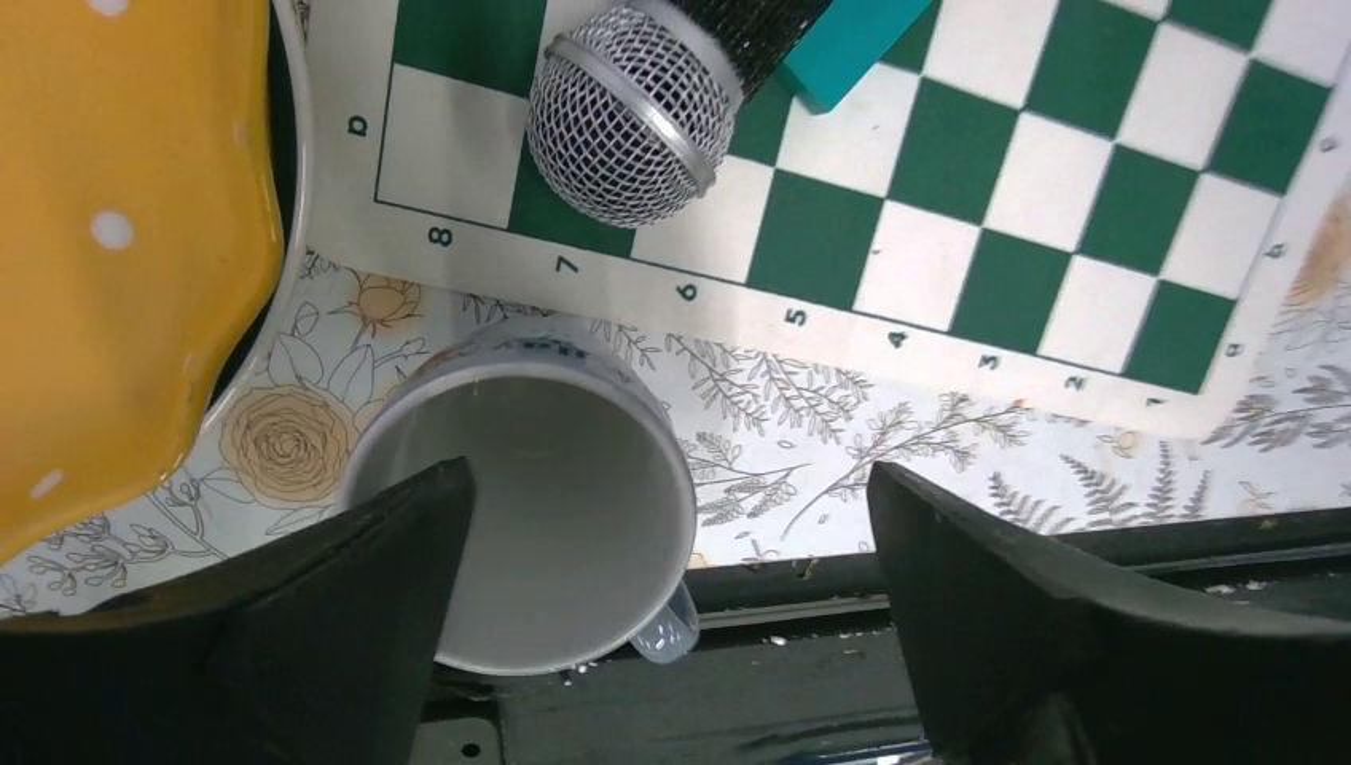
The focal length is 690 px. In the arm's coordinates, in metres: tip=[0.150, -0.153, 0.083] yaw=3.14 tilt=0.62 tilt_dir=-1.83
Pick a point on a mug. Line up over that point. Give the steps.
Mug: pixel (528, 402)
Where the gripper would land: (668, 476)
Offset right in the picture ≈ -0.032 m
Offset up in the picture ≈ -0.001 m
Picture right, in the arm's axes = (cos(yaw), sin(yaw)) = (cos(3.14), sin(3.14)) = (-1.000, 0.002)
Picture up, in the arm's axes = (-sin(yaw), cos(yaw)) = (-0.002, -1.000)
Move = offset right × picture right + offset up × picture up = -0.032 × (-1.000, 0.002) + (-0.001) × (-0.002, -1.000) = (0.032, 0.001) m
New position = tip + move = (0.150, -0.153) + (0.032, 0.001) = (0.182, -0.152) m
Length of the move = √(0.032² + 0.001²) = 0.032 m
Lined up to begin with (within 0.02 m)? 0.032 ≥ 0.02, so no
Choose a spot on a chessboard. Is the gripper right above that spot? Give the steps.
Chessboard: pixel (1015, 235)
Where the gripper would land: (668, 476)
Offset right in the picture ≈ 0.130 m
Offset up in the picture ≈ 0.047 m
Picture right, in the arm's axes = (cos(yaw), sin(yaw)) = (cos(3.14), sin(3.14)) = (-1.000, 0.002)
Picture up, in the arm's axes = (-sin(yaw), cos(yaw)) = (-0.002, -1.000)
Move = offset right × picture right + offset up × picture up = 0.130 × (-1.000, 0.002) + 0.047 × (-0.002, -1.000) = (-0.130, -0.047) m
New position = tip + move = (0.150, -0.153) + (-0.130, -0.047) = (0.020, -0.200) m
Length of the move = √((-0.130)² + (-0.047)²) = 0.138 m
Lined up (within 0.02 m)? 0.138 ≥ 0.02, so no
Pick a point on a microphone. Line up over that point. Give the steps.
Microphone: pixel (649, 75)
Where the gripper would land: (668, 476)
Offset right in the picture ≈ 0.000 m
Offset up in the picture ≈ 0.084 m
Picture right, in the arm's axes = (cos(yaw), sin(yaw)) = (cos(3.14), sin(3.14)) = (-1.000, 0.002)
Picture up, in the arm's axes = (-sin(yaw), cos(yaw)) = (-0.002, -1.000)
Move = offset right × picture right + offset up × picture up = 0.000 × (-1.000, 0.002) + 0.084 × (-0.002, -1.000) = (0.000, -0.084) m
New position = tip + move = (0.150, -0.153) + (0.000, -0.084) = (0.150, -0.237) m
Length of the move = √(0.000² + (-0.084)²) = 0.084 m
Lined up to begin with (within 0.02 m)? 0.084 ≥ 0.02, so no
